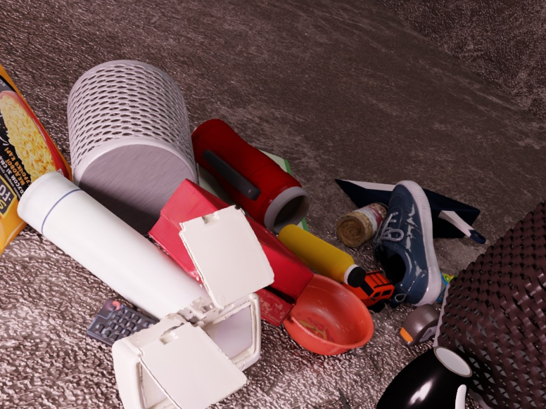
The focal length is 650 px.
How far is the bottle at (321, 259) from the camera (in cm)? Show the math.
Opposite edges: (278, 234), (364, 281)
Actual size parallel to the image plane ≈ 13.6 cm
Size in pixels = √((364 - 278)² + (281 - 234)²) = 98 px
Depth = focal length · actual size / size in pixels = 650 · 13.6 / 98 = 90.2 cm
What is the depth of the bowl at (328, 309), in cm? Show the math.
Opposite edges: (298, 297), (367, 343)
Actual size parallel to the image plane ≈ 10.4 cm
Size in pixels = √((367 - 298)² + (343 - 297)²) = 83 px
Depth = focal length · actual size / size in pixels = 650 · 10.4 / 83 = 81.4 cm
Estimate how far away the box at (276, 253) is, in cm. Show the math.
Opposite edges: (161, 209), (298, 297)
Actual size parallel to the image plane ≈ 18.6 cm
Size in pixels = √((298 - 161)² + (297 - 209)²) = 163 px
Depth = focal length · actual size / size in pixels = 650 · 18.6 / 163 = 74.2 cm
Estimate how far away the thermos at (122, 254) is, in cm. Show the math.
Opposite edges: (28, 187), (185, 305)
Actual size parallel to the image plane ≈ 21.5 cm
Size in pixels = √((185 - 28)² + (305 - 187)²) = 196 px
Depth = focal length · actual size / size in pixels = 650 · 21.5 / 196 = 71.3 cm
